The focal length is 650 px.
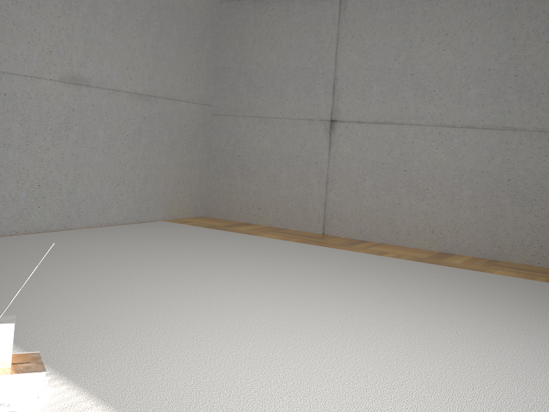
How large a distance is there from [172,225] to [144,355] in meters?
3.65

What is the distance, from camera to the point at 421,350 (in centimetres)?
282

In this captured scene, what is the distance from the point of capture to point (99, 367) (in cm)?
229

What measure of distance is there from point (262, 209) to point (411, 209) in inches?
60.4

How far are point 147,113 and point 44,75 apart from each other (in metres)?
1.25

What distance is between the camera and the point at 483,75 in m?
5.47

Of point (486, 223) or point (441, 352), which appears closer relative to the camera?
point (441, 352)

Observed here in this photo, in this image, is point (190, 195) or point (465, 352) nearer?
point (465, 352)

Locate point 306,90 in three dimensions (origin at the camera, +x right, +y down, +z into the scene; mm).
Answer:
(317, -1131, 6286)

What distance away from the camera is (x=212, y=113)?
22.4ft

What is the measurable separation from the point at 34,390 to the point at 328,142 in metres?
4.59

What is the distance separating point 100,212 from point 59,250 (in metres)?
1.24

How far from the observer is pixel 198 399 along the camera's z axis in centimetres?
210

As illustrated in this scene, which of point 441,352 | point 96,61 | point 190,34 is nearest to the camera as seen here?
point 441,352

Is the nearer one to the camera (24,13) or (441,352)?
(441,352)

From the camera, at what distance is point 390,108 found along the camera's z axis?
5.89 metres

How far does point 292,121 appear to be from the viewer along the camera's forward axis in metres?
6.38

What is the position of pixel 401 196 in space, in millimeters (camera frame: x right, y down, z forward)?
(1139, -86, 5882)

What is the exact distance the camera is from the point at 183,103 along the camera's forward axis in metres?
6.40

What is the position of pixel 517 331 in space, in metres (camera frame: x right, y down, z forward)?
(1.17, 0.60, 3.25)

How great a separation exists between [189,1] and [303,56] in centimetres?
127

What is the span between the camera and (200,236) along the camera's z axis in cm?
551

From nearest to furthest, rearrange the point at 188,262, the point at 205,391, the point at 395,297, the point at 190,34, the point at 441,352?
1. the point at 205,391
2. the point at 441,352
3. the point at 395,297
4. the point at 188,262
5. the point at 190,34
